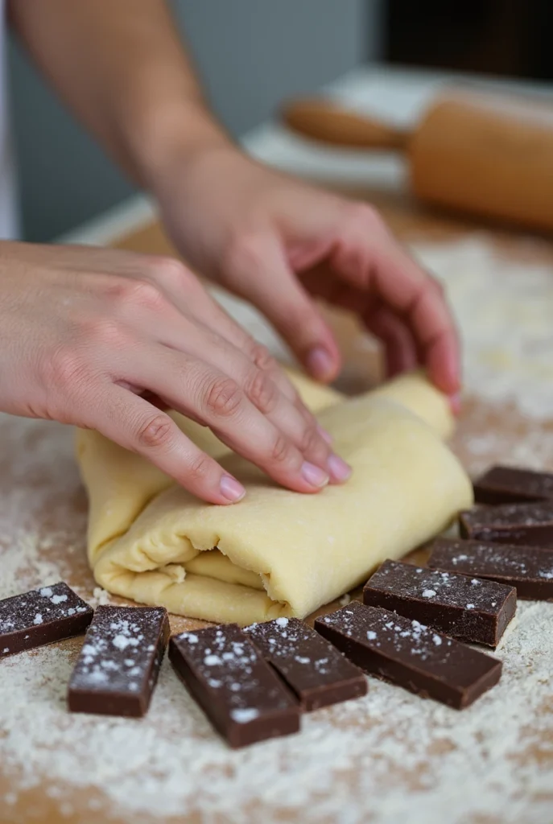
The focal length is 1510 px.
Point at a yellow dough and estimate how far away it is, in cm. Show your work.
Pixel: (274, 518)
Endpoints: (90, 561), (459, 466)
Span in the image = sqrt((459 - 90)^2 + (561 - 466)^2) = 381 px
True span: about 15.7 cm
Distance = focal length * true span / span in the image = 1510 * 15.7 / 381 = 62.2 cm
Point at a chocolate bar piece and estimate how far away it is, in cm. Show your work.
Pixel: (410, 653)
Endpoints: (316, 619), (491, 686)
Span in the image = sqrt((491 - 316)^2 + (686 - 619)^2) = 187 px
True span: about 7.0 cm
Distance = focal length * true span / span in the image = 1510 * 7.0 / 187 = 56.5 cm
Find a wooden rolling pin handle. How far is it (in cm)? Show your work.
Pixel: (341, 126)
Endpoints: (282, 111), (407, 142)
Span in the image = sqrt((407 - 282)^2 + (142 - 111)^2) = 129 px
True span: about 8.7 cm
Distance = focal length * true span / span in the image = 1510 * 8.7 / 129 = 101.8 cm
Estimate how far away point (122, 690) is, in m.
0.548
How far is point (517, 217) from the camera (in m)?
0.958
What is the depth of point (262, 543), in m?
0.589
